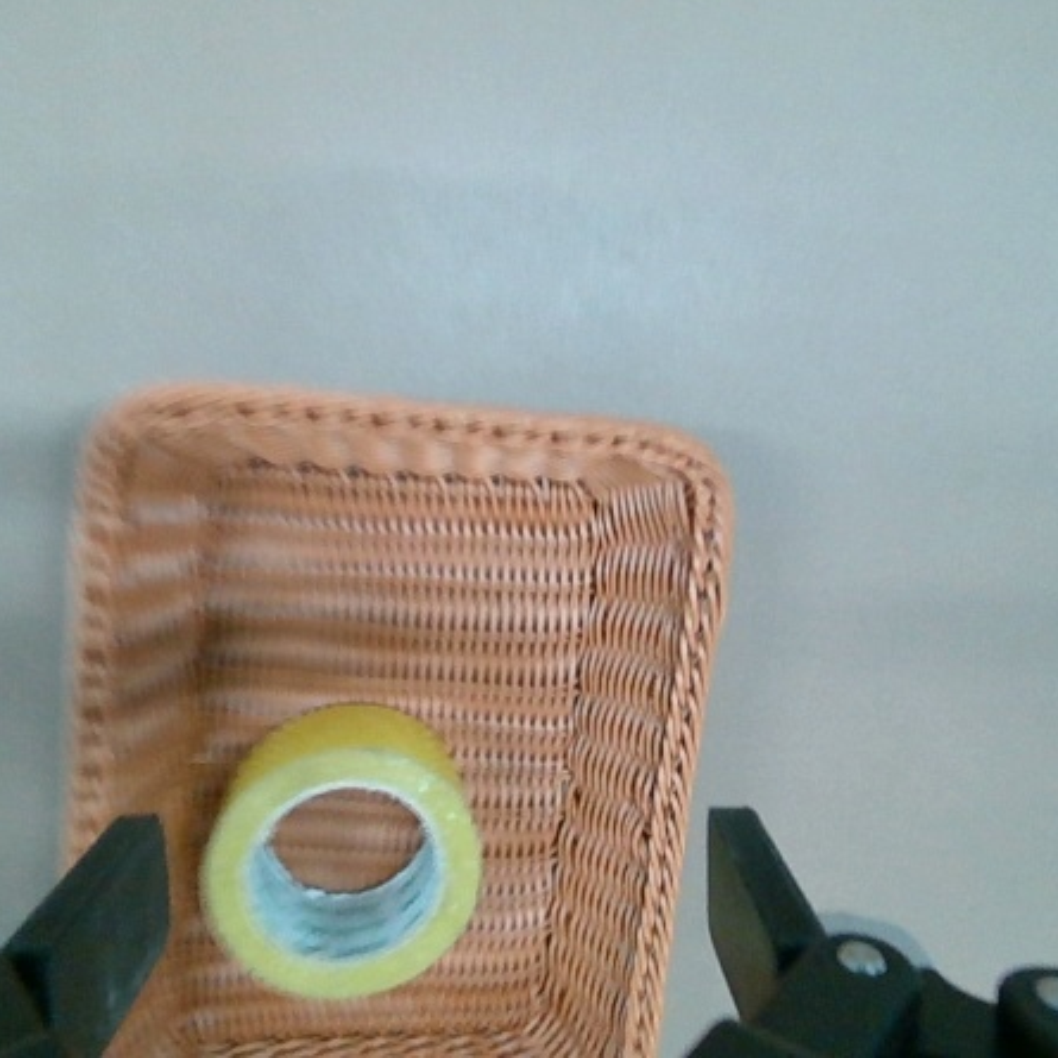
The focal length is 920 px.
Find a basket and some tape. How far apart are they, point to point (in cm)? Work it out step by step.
Basket: at (505, 576), depth: about 40.6 cm
Tape: at (310, 940), depth: about 38.7 cm
Offset in the image plane: about 17.3 cm
Depth offset = 40.6 - 38.7 = 1.9 cm
Straight-line distance = sqrt(offset in the image plane^2 + depth offset^2) = sqrt(17.3^2 + 1.9^2) = 17.4 cm
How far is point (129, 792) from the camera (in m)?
0.362
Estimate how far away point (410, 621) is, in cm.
40.7
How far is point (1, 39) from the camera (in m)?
0.356
